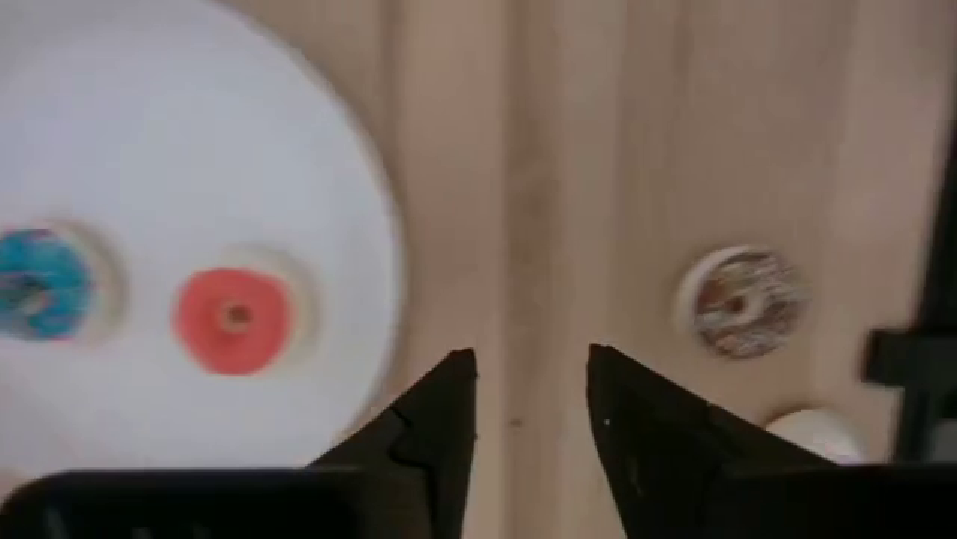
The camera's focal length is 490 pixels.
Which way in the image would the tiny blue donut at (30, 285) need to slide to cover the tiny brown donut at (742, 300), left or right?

right

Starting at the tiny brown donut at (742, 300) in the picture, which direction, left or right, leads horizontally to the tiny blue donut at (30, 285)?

left

